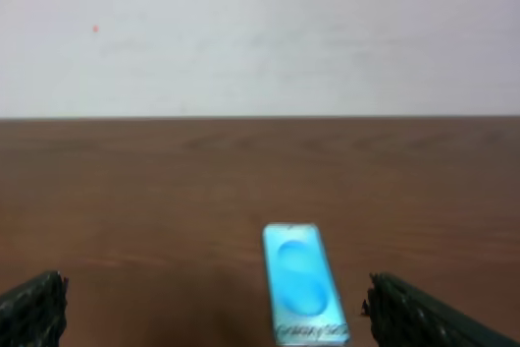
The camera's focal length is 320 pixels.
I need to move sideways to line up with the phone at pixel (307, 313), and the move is 9.2 cm to the right.
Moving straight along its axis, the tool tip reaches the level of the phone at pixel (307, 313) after 15.4 cm.
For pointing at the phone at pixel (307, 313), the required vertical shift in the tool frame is down.
